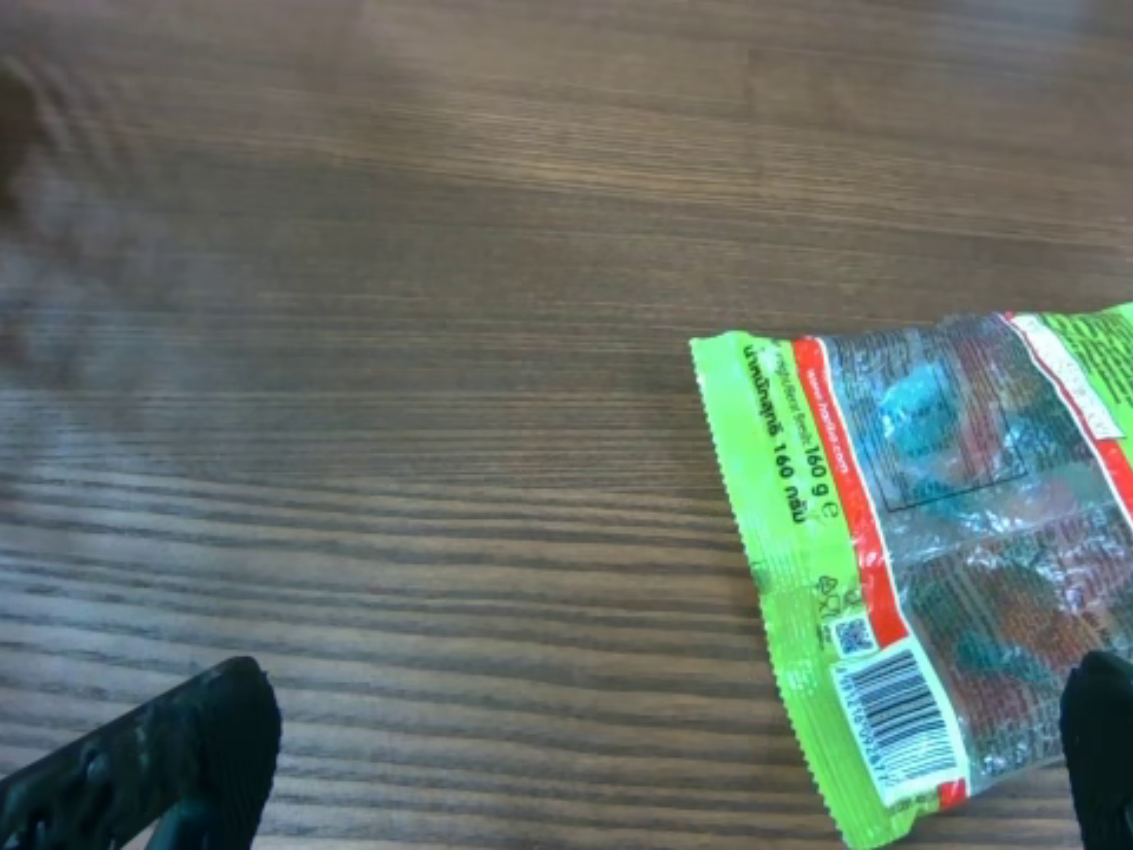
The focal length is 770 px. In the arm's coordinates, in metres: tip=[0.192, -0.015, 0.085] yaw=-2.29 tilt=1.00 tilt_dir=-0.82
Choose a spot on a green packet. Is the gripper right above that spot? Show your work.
Green packet: at (1027, 494)
Going straight down, the gripper lands at: (604, 782)
Gap right in the image ≈ 0.111 m
Gap up in the image ≈ 0.072 m
Image right, in the arm's axes = (cos(yaw), sin(yaw)) = (cos(-2.29), sin(-2.29)) = (-0.659, -0.752)
Image up, in the arm's axes = (-sin(yaw), cos(yaw)) = (0.752, -0.659)
Move = gap right × image right + gap up × image up = 0.111 × (-0.659, -0.752) + 0.072 × (0.752, -0.659) = (-0.019, -0.131) m
Target = tip + move = (0.192, -0.015) + (-0.019, -0.131) = (0.173, -0.146) m
Distance to move = √((-0.019)² + (-0.131)²) = 0.132 m
Lined up (within 0.02 m)? 0.132 ≥ 0.02, so no
